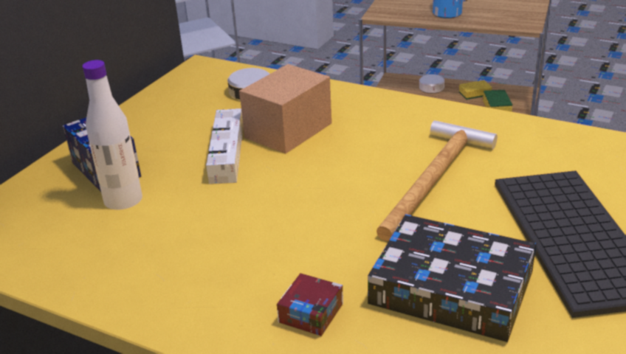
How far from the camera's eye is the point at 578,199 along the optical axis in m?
1.123

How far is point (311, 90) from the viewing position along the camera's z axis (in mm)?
1304

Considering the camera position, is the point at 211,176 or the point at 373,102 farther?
the point at 373,102

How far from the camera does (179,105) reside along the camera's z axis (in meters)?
1.474

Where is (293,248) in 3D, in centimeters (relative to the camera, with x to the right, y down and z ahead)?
(-2.8, 10.1, 108.6)

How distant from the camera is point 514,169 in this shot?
1228mm

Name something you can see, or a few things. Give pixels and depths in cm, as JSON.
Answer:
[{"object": "box", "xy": [452, 276], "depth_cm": 94.5}]

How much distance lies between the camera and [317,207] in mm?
1167

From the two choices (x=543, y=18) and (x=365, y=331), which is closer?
(x=365, y=331)

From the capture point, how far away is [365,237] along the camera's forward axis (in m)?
1.098

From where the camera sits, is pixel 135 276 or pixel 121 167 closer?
pixel 135 276

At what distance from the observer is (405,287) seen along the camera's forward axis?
3.077 feet

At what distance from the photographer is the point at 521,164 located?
1242 millimetres

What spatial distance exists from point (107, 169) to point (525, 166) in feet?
2.148

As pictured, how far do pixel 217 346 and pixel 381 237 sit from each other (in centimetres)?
29.0

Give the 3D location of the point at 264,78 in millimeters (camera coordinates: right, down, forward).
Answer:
(-84, -172, 1340)

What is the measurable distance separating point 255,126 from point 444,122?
1.064 feet

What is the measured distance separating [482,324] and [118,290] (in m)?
0.476
